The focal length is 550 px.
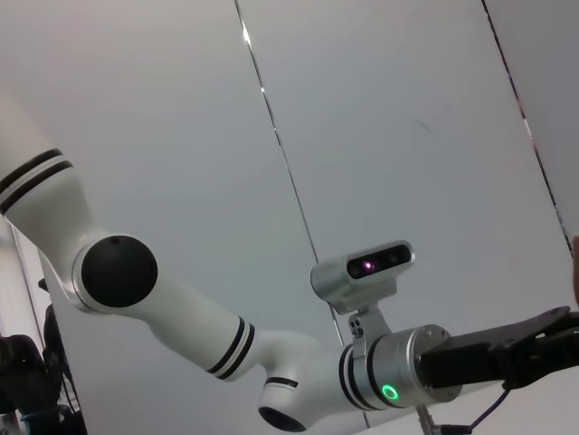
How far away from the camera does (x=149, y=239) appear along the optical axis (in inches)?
32.56

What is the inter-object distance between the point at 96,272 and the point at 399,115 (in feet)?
1.884

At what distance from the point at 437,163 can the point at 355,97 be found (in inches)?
6.68

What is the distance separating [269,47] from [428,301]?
0.476 meters

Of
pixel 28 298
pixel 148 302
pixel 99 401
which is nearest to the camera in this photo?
pixel 148 302

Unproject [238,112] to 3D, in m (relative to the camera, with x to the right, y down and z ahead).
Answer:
(-0.090, -0.167, 0.865)

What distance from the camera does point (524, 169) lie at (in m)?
0.900

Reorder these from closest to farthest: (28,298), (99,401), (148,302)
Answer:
(148,302), (99,401), (28,298)

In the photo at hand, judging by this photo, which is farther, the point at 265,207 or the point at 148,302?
the point at 265,207

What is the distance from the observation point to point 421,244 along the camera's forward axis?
0.873 metres

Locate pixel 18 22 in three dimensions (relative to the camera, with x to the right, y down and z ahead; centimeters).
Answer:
(-42.3, -30.0, 84.3)

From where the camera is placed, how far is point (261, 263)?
84.3 cm

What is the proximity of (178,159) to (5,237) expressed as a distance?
7.596ft

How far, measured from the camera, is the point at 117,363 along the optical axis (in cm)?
80.6

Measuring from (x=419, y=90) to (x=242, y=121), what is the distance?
0.293 meters

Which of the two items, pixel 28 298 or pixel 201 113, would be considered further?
pixel 28 298

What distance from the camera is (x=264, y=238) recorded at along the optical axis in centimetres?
84.8

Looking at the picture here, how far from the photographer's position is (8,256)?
9.046ft

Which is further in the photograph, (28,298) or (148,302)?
(28,298)

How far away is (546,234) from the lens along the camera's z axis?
893mm

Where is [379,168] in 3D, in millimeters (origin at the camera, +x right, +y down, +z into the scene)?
(135, -81, 879)

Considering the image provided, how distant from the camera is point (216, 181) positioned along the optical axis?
33.44 inches

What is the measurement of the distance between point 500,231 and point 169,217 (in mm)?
525
